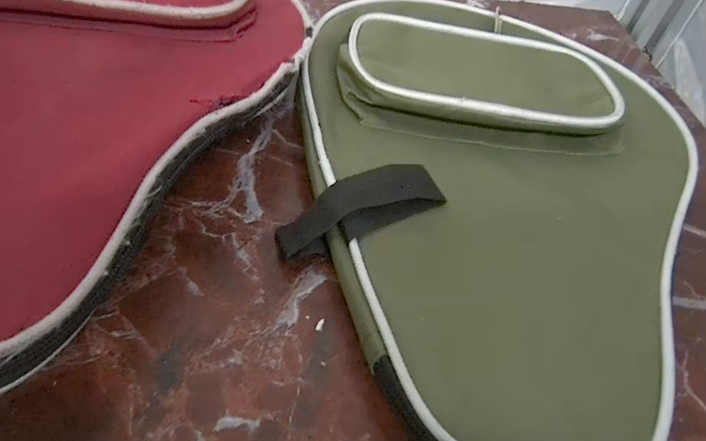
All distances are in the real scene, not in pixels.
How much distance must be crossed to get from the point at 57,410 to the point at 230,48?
0.517 feet

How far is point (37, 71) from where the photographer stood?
0.677ft

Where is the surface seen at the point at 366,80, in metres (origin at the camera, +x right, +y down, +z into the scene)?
(0.004, -0.063, 0.273)

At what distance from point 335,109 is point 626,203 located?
135mm

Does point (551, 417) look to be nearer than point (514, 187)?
Yes

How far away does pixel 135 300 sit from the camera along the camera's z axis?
0.195m

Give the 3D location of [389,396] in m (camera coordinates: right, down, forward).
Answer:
(0.011, 0.057, 0.190)

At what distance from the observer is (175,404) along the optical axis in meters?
0.173

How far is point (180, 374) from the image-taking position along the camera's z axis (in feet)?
0.591

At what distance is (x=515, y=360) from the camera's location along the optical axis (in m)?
0.195

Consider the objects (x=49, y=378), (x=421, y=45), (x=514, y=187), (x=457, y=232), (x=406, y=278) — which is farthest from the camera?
(x=421, y=45)

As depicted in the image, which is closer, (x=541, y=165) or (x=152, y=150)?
(x=152, y=150)

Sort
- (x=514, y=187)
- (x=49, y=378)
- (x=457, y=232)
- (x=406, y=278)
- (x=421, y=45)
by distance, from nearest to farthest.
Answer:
(x=49, y=378)
(x=406, y=278)
(x=457, y=232)
(x=514, y=187)
(x=421, y=45)

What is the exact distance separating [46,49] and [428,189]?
0.564 ft

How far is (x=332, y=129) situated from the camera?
262mm

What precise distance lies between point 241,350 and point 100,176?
7.5 cm

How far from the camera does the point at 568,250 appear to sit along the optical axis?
0.773 feet

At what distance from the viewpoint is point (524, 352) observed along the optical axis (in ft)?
0.649

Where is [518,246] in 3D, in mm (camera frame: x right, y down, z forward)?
(64, 10, 234)

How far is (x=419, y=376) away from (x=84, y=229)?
117 millimetres

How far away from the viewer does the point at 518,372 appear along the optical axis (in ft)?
0.630

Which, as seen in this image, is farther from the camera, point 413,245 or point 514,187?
point 514,187
